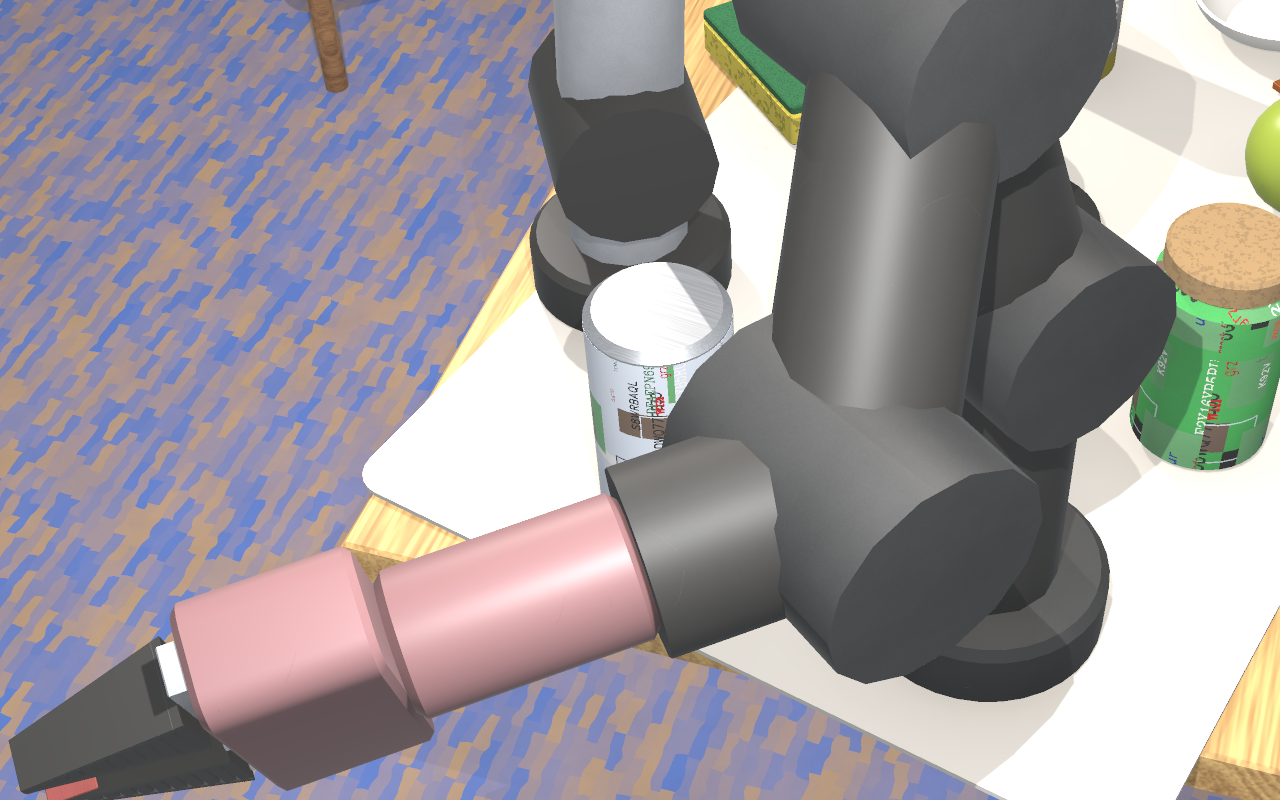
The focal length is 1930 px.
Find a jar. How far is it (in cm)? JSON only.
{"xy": [1215, 340], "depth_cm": 85.3}
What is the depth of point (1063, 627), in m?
0.81
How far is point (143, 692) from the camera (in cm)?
55.4
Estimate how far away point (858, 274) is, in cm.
58.0
